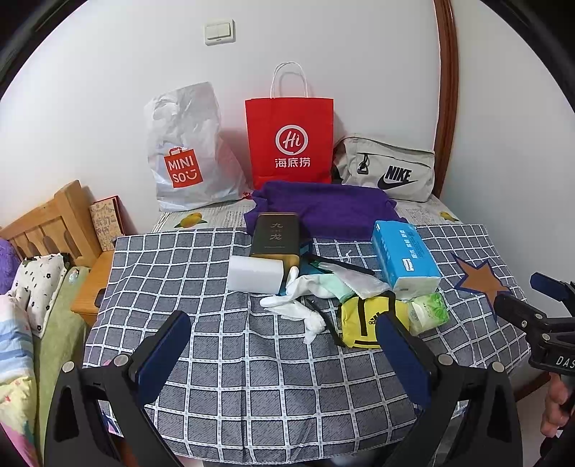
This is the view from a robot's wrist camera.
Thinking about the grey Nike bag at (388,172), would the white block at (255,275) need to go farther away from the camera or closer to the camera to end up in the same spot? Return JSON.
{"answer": "farther"}

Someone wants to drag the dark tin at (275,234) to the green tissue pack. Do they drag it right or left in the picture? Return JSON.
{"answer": "right"}

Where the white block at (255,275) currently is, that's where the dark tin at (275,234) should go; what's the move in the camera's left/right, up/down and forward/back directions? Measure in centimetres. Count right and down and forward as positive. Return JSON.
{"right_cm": -2.7, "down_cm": 6.4, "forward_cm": -4.6}

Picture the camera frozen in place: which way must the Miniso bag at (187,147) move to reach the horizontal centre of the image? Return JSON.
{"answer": "right"}

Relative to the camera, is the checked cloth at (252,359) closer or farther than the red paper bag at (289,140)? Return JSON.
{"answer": "closer"}

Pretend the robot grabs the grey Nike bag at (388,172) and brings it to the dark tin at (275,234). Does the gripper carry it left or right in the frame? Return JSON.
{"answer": "left"}

